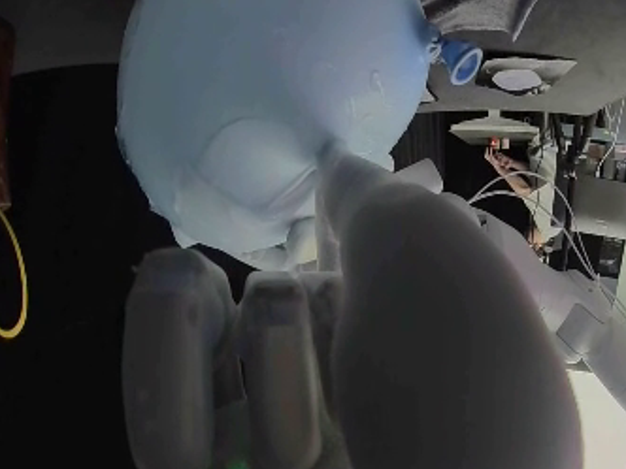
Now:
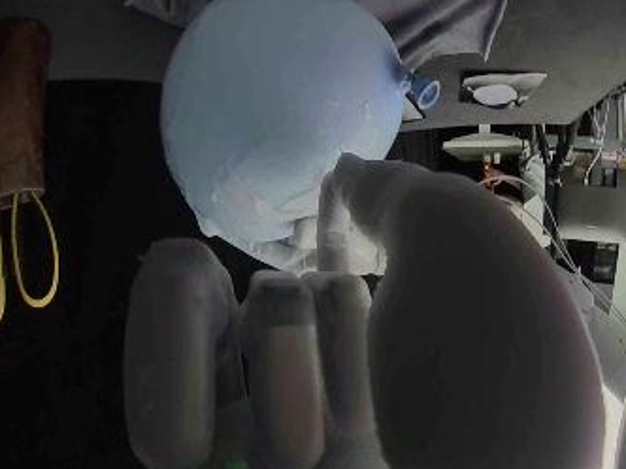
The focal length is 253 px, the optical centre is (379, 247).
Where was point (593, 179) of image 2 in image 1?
[604, 172]
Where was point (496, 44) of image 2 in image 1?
[530, 22]
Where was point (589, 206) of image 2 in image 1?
[599, 199]
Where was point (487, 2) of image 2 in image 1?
out of view
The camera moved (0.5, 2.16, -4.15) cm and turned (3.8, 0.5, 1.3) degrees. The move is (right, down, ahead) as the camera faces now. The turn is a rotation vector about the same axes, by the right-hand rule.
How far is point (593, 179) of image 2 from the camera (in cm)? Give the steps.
Match in image 1: (604, 172)
Lens distortion: too large to triangulate
Depth ≈ 104.5 cm
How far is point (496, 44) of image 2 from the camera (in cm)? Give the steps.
Match in image 1: (530, 22)
Lens distortion: too large to triangulate
Depth ≈ 25.0 cm
